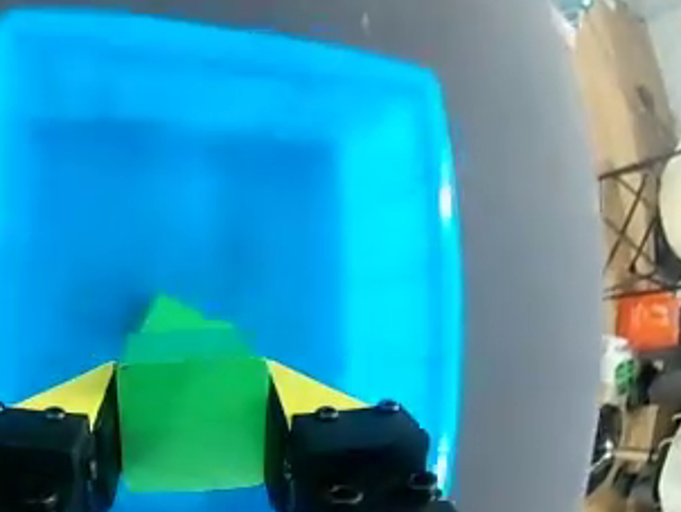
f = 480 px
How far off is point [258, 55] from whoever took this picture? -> Approximately 15.0 cm.
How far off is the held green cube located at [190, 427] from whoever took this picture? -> Approximately 10.2 cm.
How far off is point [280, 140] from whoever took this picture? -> Approximately 21.5 cm.
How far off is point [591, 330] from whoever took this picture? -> Approximately 32.9 cm.
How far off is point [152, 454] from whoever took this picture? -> Approximately 9.8 cm.
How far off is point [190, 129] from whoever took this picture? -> Approximately 19.7 cm.
